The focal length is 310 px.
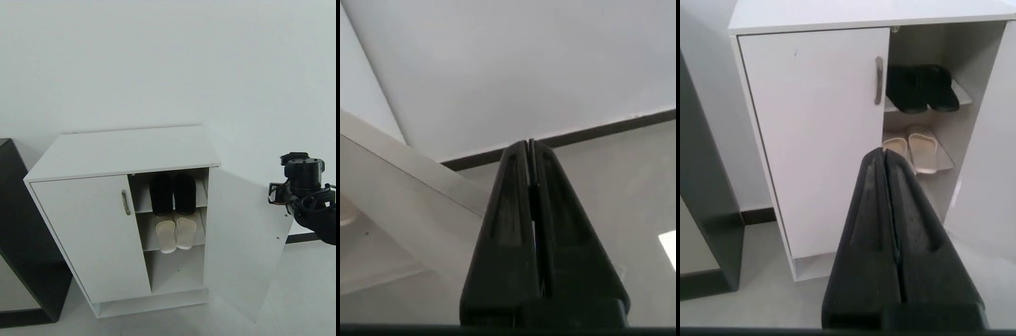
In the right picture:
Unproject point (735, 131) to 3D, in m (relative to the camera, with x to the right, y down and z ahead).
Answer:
(-0.308, -0.100, 0.846)

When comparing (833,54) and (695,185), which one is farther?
(695,185)

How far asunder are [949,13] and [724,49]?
0.497m

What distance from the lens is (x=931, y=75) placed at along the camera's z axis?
711mm

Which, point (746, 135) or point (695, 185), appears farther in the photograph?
point (746, 135)

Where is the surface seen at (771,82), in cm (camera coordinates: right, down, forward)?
(-12.6, -13.9, 50.4)

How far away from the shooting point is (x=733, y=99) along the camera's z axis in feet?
2.582

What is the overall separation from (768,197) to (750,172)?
120 mm

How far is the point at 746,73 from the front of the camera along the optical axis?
0.487 meters

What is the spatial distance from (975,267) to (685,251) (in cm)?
82.4

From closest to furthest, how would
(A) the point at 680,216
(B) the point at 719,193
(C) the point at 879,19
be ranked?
(C) the point at 879,19, (A) the point at 680,216, (B) the point at 719,193

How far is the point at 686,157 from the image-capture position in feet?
2.138

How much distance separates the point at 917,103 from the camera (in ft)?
2.126

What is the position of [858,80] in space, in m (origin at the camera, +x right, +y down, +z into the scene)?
(0.018, -0.151, 0.531)

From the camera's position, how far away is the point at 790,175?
0.637 meters

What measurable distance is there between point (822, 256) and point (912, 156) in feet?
1.373

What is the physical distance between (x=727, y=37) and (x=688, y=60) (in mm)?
109

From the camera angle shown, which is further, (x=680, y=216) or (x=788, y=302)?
(x=788, y=302)

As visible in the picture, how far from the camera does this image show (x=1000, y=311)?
0.852 m

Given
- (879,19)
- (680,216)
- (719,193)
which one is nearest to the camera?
(879,19)

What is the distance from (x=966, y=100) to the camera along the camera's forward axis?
68.3cm

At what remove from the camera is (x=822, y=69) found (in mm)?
507

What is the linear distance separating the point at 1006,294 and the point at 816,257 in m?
0.582
